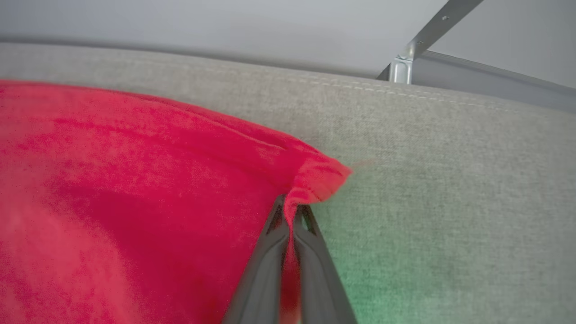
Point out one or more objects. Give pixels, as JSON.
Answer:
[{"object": "slanted metal bar", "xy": [401, 67]}, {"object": "pale wall", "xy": [225, 22]}]

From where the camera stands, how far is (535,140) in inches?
4.72
